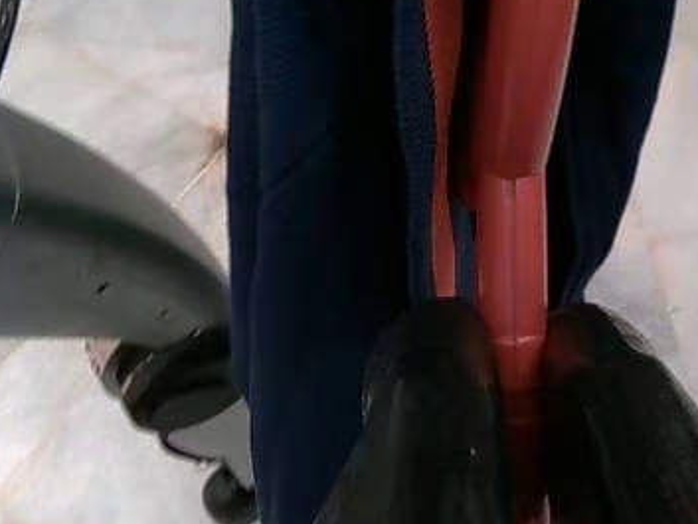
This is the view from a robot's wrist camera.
**Question:** Is the spot at <671, 323> further back in the scene than the spot at <536, 428>? Return a boolean.
**Answer:** True

**Question:** Is the spot at <279, 14> further back in the scene than the spot at <615, 489>? Return a boolean.
**Answer:** True

**Question:** Is the spot at <635, 153> further back in the scene than the spot at <422, 64>? Return a boolean.
**Answer:** True

